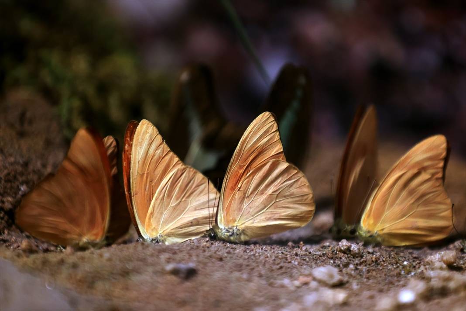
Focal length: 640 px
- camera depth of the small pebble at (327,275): 16.4 cm
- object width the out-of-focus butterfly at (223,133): 4.5 cm
